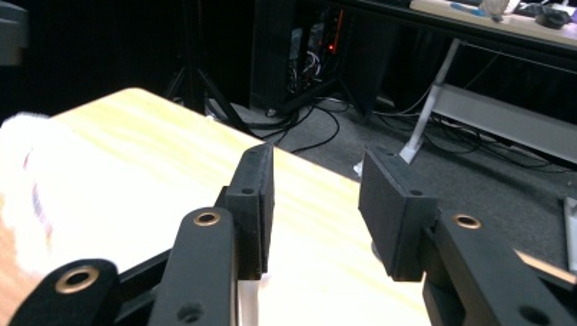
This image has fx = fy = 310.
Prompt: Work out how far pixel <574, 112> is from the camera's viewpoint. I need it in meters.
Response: 1.46 meters.

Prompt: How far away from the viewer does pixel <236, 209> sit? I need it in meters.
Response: 0.08 meters.

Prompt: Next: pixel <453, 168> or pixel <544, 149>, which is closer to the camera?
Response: Pixel <544, 149>.

